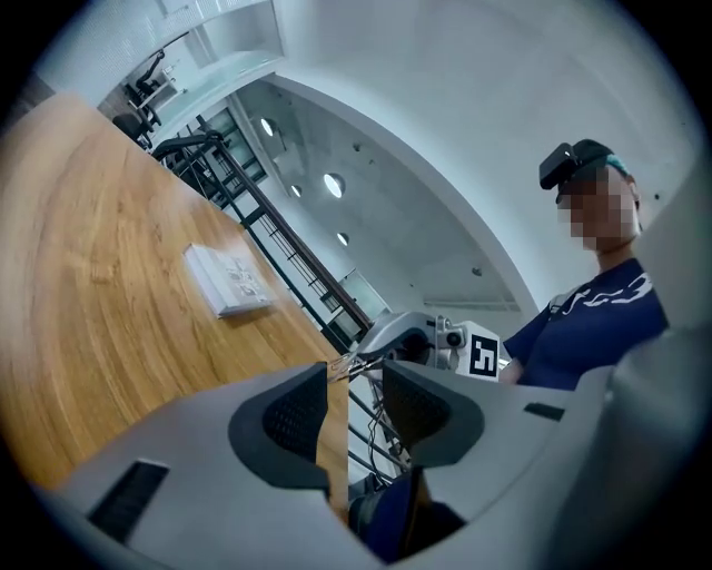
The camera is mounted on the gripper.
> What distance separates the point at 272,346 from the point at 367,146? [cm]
388.9
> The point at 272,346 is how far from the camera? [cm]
38.6
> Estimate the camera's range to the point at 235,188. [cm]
554.9
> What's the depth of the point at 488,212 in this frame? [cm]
111.2
